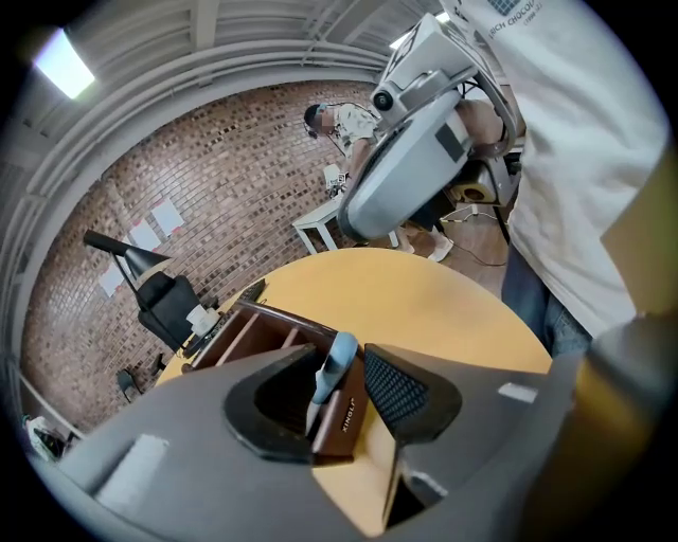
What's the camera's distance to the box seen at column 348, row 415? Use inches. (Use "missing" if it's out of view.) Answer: 4.0 inches
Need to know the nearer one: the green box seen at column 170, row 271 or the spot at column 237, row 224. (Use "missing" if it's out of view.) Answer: missing
